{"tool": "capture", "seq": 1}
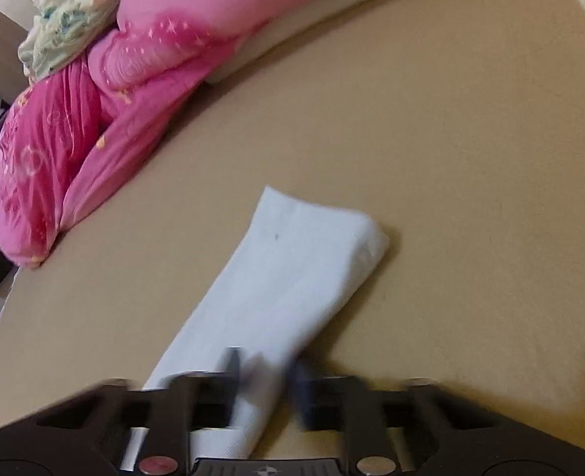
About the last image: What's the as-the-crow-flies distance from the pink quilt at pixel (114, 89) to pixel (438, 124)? The straight-line distance between the pink quilt at pixel (114, 89) and pixel (438, 124) is 49.8 centimetres.
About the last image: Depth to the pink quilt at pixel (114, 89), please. Measured from the camera, the pink quilt at pixel (114, 89) is 49.0 centimetres away.
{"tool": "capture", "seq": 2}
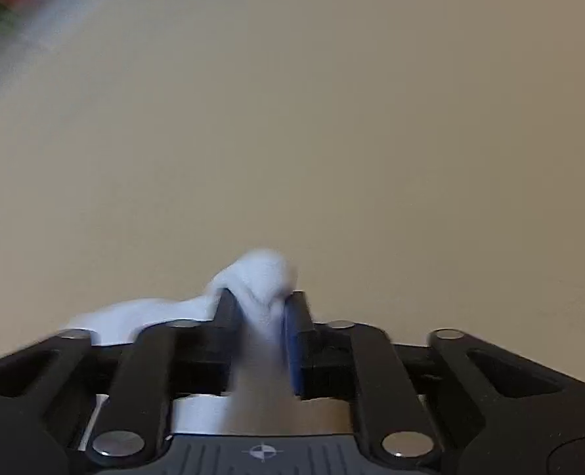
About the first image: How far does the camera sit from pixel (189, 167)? Pixel (189, 167) sits 38.5 centimetres from the camera.
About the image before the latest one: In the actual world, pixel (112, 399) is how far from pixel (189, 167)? The vector from pixel (112, 399) to pixel (189, 167) has a length of 33.8 centimetres.
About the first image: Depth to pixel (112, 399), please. The camera is separated from pixel (112, 399) by 7.5 centimetres.
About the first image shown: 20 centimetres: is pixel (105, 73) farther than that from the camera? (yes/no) Yes
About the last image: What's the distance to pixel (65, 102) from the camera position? The photo places pixel (65, 102) at a depth of 67.7 centimetres.
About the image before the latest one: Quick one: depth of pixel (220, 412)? Pixel (220, 412) has a depth from the camera of 9.1 centimetres.
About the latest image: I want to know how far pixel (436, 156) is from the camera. Seen from the camera, pixel (436, 156) lies at a depth of 25.7 centimetres.
